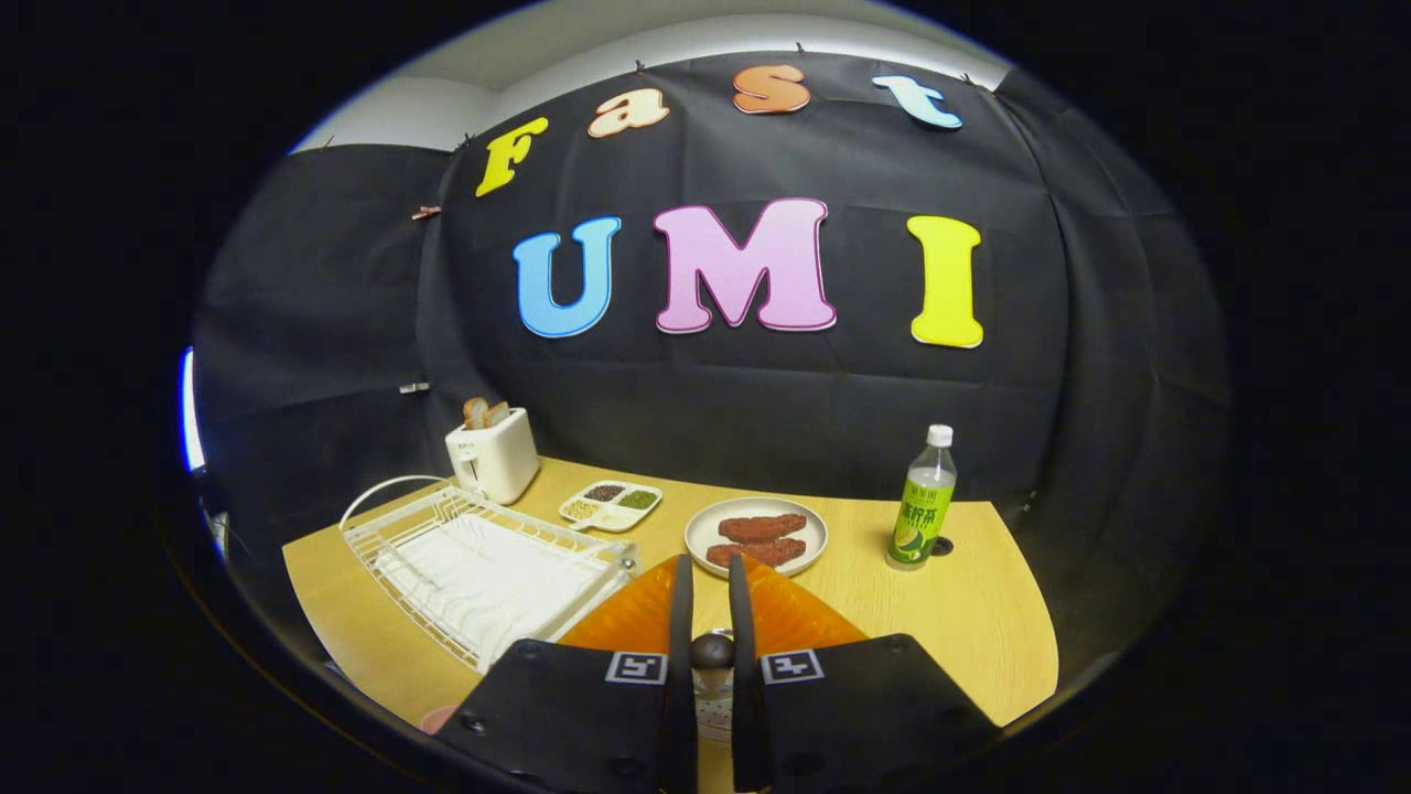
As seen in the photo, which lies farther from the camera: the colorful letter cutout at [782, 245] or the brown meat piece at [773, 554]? colorful letter cutout
